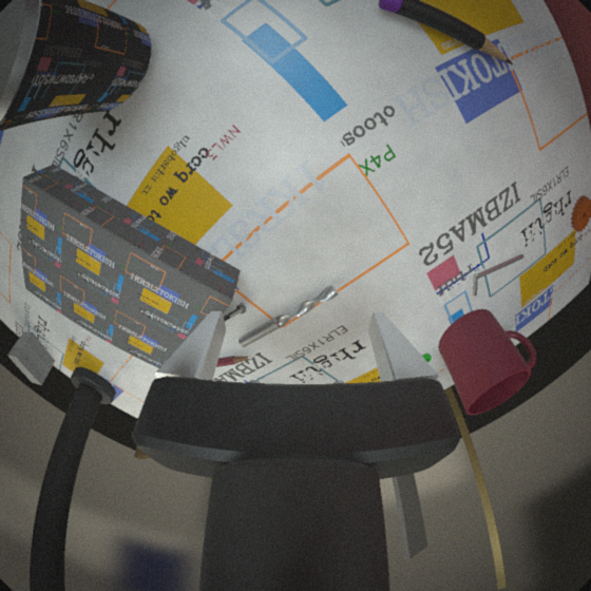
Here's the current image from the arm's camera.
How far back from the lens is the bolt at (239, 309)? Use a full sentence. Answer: The camera is separated from the bolt at (239, 309) by 22.3 cm.
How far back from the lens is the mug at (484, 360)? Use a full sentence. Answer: The camera is separated from the mug at (484, 360) by 20.2 cm.
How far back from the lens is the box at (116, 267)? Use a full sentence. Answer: The camera is separated from the box at (116, 267) by 15.5 cm.
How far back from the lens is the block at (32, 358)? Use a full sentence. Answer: The camera is separated from the block at (32, 358) by 25.0 cm.
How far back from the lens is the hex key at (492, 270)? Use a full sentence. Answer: The camera is separated from the hex key at (492, 270) by 20.7 cm.
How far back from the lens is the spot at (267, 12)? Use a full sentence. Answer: The camera is separated from the spot at (267, 12) by 8.7 cm.
